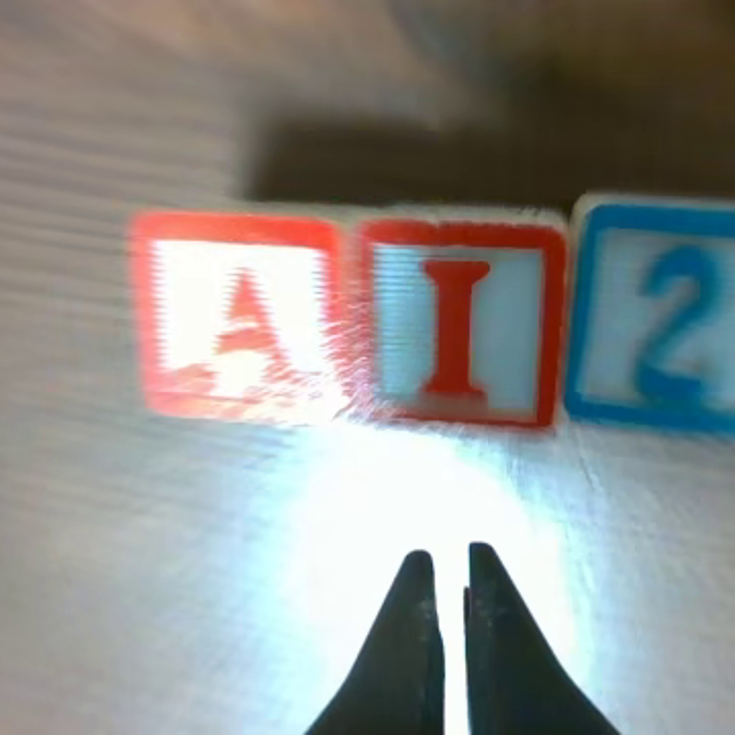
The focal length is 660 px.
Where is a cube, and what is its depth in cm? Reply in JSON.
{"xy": [699, 274], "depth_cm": 7.9}
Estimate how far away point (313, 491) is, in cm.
12.9
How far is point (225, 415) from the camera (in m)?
0.094
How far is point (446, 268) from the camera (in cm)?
8.3
